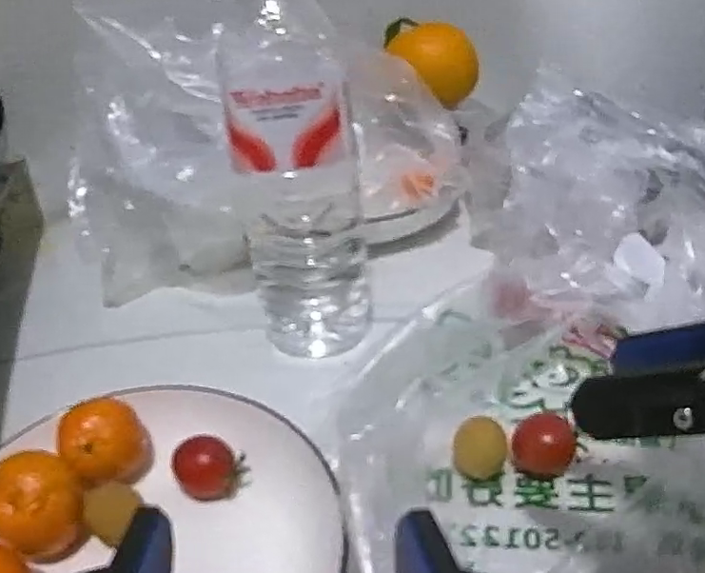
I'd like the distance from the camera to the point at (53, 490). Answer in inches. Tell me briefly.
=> It's roughly 7.6 inches from the lens.
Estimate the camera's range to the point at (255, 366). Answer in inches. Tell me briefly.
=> The camera is 12.7 inches from the point at (255, 366).
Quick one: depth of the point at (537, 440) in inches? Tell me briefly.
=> The camera is 9.1 inches from the point at (537, 440).
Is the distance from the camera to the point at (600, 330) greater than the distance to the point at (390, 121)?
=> nope
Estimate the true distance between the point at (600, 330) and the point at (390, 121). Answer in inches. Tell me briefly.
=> About 8.4 inches.
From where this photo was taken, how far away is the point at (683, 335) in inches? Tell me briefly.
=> It's about 6.3 inches away.
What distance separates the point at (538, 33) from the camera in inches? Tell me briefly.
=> Maybe 26.3 inches.
